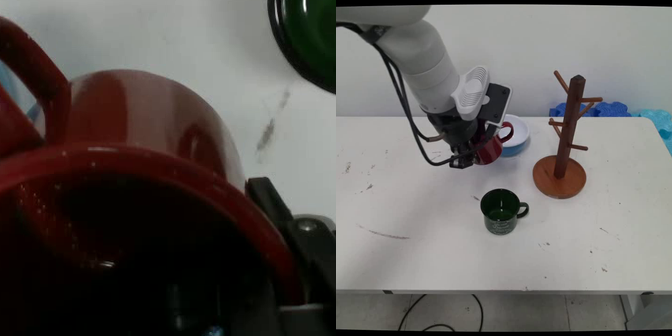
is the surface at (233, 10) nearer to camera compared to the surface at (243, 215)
Nope.
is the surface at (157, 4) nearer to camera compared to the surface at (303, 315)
Nope.
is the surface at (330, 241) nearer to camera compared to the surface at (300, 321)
Nope.
